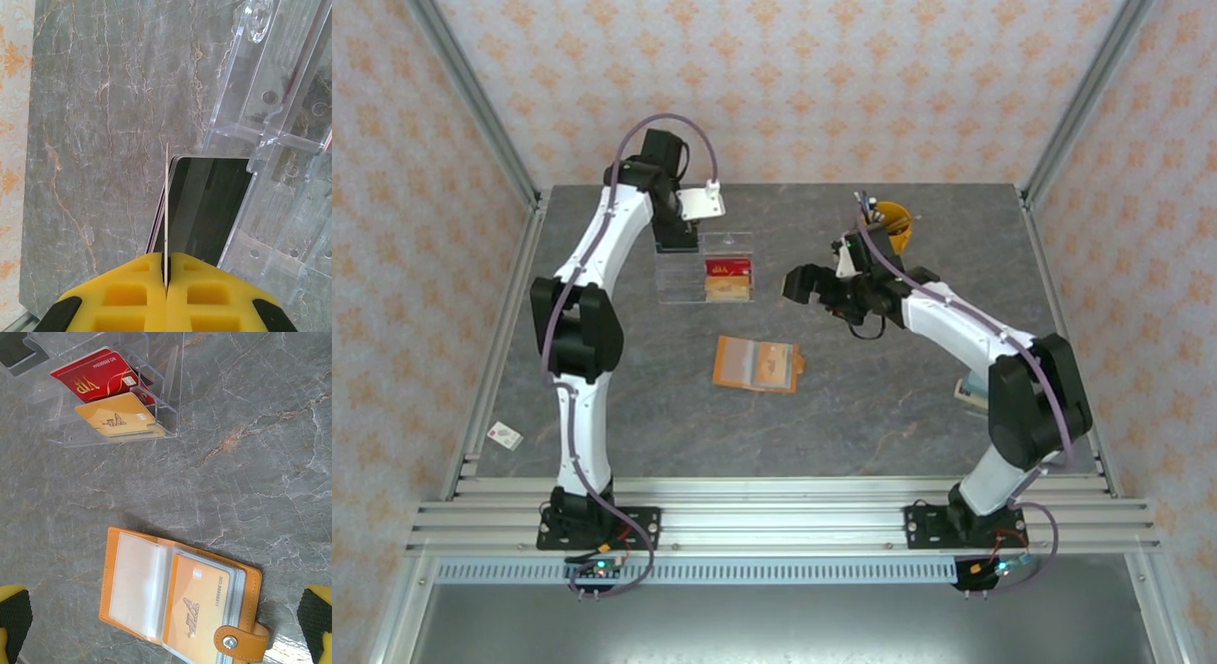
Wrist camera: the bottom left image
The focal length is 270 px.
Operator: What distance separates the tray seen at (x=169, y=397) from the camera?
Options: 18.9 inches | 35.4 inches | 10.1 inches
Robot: 10.1 inches
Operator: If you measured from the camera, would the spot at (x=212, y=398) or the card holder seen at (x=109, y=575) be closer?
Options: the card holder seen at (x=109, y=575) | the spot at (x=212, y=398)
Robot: the spot at (x=212, y=398)
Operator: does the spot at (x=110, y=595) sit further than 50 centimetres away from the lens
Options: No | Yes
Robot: No
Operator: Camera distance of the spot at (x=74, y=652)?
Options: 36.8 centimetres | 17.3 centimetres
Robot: 36.8 centimetres
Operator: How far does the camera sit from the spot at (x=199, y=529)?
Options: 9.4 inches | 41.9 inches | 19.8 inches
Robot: 9.4 inches
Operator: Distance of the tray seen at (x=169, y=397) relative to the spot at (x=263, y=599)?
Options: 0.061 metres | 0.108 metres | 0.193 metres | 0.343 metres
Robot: 0.193 metres
